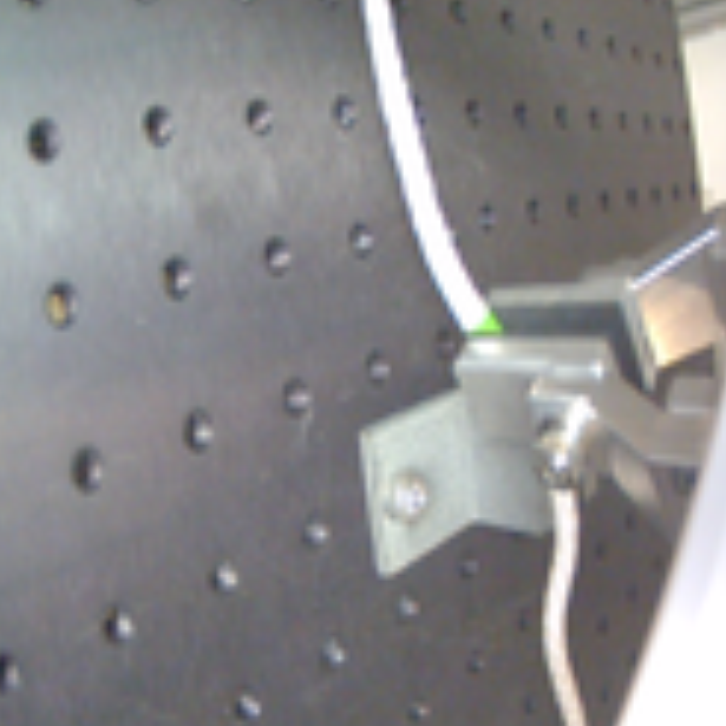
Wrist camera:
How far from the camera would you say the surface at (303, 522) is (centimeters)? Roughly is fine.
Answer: 14 centimeters
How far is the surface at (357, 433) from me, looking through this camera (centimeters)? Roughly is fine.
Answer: 15 centimeters
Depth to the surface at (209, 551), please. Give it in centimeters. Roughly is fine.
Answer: 13 centimeters
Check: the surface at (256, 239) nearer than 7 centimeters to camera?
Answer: No
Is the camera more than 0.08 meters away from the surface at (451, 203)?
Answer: Yes
